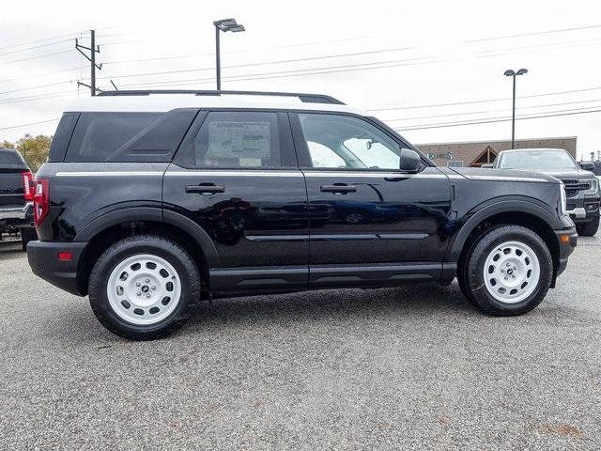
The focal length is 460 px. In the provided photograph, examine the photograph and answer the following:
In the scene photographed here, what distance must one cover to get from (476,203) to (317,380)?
7.11ft

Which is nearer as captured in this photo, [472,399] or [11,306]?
[472,399]

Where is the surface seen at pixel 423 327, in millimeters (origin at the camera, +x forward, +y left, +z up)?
(3867, -1022, -850)

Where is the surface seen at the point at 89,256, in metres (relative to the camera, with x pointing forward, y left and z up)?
(3.75, 1.71, -0.25)

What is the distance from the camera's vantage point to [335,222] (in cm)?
383

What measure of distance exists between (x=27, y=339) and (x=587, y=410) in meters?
3.98

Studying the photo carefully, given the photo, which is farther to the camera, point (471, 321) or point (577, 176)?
point (577, 176)

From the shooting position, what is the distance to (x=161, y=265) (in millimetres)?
3672

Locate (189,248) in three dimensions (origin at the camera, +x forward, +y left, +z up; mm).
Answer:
(3840, 921, -190)

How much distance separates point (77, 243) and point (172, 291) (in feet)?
2.61

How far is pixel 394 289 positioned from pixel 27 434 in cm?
380

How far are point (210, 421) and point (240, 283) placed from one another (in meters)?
1.45

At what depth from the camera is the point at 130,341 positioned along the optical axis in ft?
12.0

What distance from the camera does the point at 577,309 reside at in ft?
14.3

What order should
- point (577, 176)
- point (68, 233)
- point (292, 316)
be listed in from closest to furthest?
point (68, 233)
point (292, 316)
point (577, 176)

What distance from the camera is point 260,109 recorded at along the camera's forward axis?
392 centimetres

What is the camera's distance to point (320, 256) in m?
3.85

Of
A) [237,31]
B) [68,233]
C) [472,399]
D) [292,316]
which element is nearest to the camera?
[472,399]

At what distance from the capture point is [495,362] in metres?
3.12

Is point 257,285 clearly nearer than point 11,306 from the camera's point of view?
Yes

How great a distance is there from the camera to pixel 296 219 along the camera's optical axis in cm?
378

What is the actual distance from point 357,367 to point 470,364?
0.76 m

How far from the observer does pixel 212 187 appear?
366 centimetres
